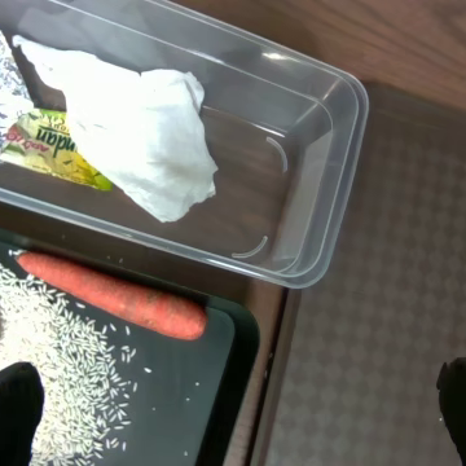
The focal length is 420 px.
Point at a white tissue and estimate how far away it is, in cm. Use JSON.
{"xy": [137, 131], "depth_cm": 29.0}
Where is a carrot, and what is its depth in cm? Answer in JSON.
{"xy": [159, 311], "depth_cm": 28.4}
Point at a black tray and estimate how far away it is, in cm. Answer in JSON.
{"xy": [177, 434], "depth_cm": 30.1}
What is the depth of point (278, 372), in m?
0.32
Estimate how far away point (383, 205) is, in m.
0.35
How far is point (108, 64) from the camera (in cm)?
30.0
